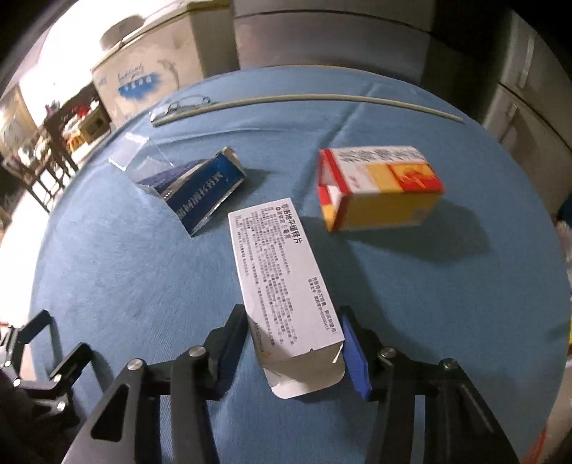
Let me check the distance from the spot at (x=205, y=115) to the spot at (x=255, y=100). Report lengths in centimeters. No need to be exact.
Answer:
They're about 8 centimeters apart.
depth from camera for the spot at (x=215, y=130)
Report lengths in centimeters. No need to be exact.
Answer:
I'd estimate 23 centimeters.
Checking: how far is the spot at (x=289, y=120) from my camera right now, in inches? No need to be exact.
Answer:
Around 9 inches.
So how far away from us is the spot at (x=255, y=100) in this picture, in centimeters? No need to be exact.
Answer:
Estimated at 27 centimeters.
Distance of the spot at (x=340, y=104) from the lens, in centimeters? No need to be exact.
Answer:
It's about 26 centimeters away.
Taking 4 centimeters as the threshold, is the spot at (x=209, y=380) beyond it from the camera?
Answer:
yes
